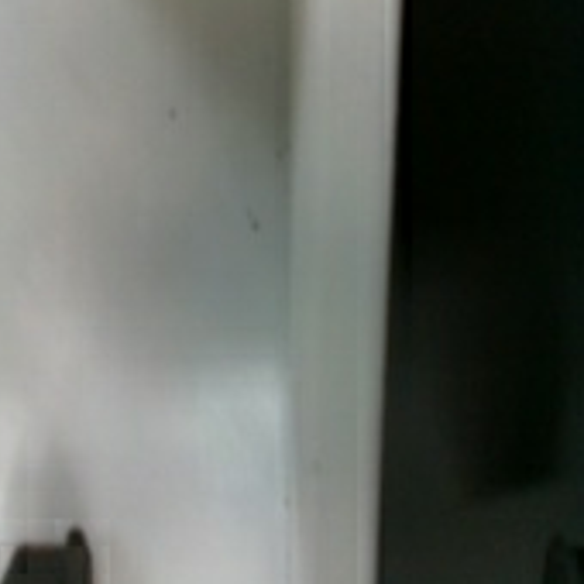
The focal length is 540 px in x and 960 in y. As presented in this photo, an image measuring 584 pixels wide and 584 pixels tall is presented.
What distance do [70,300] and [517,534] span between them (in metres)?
0.091

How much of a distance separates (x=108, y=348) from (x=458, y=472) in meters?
0.068

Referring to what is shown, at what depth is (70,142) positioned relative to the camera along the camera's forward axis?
0.083m

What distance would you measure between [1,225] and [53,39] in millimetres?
19

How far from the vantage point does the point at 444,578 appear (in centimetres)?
11.5

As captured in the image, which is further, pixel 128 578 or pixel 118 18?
pixel 128 578

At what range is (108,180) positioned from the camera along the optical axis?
0.085 meters

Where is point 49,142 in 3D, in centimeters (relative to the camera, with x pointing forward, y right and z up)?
(8.3, -3.7, 1.3)

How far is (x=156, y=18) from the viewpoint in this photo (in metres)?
0.081

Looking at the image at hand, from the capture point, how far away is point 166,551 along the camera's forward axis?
0.334 ft

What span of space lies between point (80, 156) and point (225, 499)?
0.043 metres

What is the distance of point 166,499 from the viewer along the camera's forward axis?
9.9cm

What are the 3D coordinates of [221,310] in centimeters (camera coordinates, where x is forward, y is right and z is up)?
(9.2, -1.2, -0.2)

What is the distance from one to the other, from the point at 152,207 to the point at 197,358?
0.055ft

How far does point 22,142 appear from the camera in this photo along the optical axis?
83mm

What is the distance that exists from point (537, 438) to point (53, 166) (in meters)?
0.093

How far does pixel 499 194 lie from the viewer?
0.097m

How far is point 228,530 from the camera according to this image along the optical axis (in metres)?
0.102

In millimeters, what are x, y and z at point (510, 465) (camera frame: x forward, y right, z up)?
(110, 43, -19)
